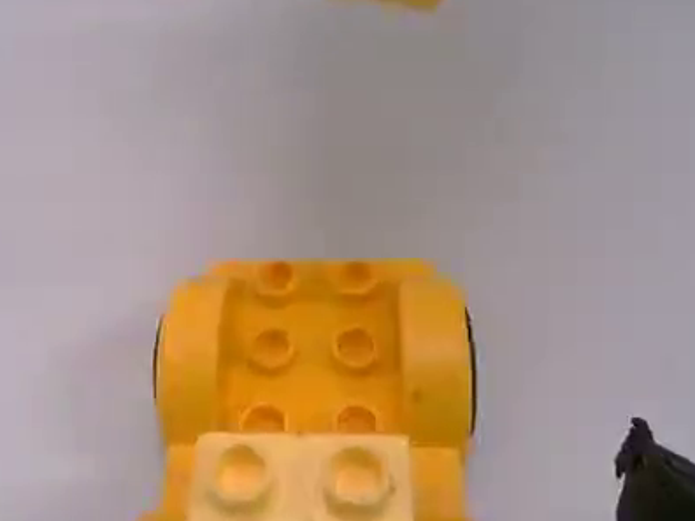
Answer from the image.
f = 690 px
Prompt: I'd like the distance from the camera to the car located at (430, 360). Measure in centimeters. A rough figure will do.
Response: 12

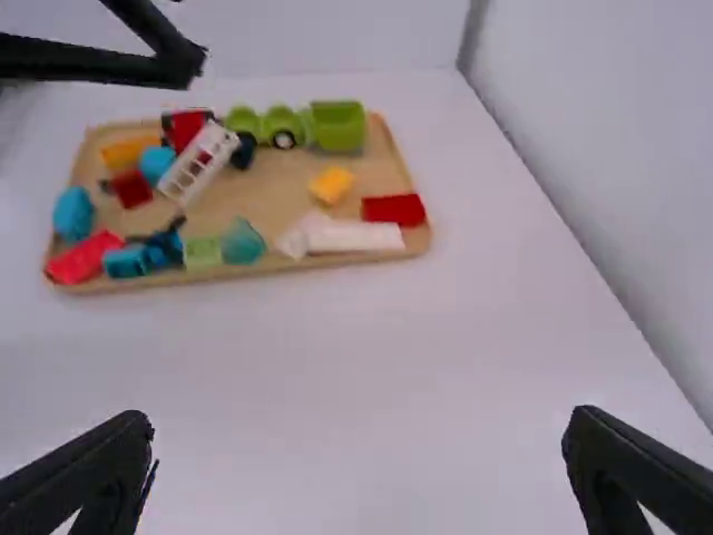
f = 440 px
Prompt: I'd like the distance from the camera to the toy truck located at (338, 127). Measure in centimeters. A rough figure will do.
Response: 52

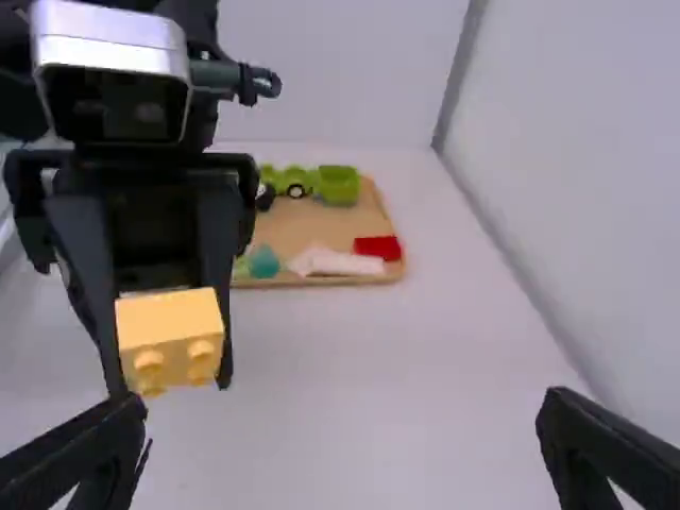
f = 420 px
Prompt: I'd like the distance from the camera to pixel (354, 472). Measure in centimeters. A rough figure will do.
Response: 37

